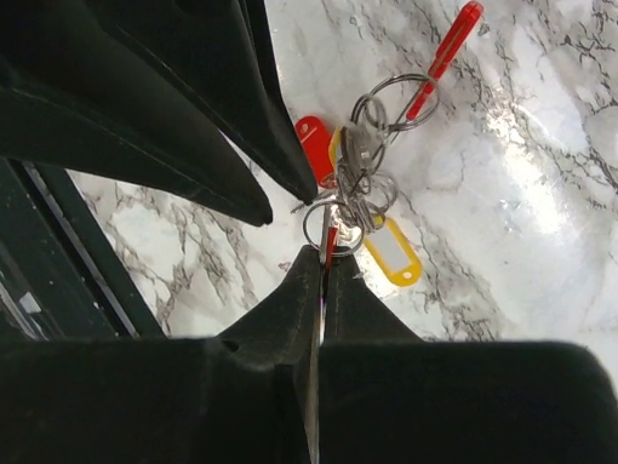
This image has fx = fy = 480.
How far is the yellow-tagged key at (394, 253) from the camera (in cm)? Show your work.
Physical size: about 2.4 cm
Edges: (378, 265), (409, 244)
Size in pixels = sqrt((409 - 378)^2 + (265 - 244)^2) = 37 px
Depth = focal length * physical size / size in pixels = 480 * 2.4 / 37 = 31.1 cm
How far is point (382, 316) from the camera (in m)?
0.091
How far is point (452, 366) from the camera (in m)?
0.033
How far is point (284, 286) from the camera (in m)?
0.108
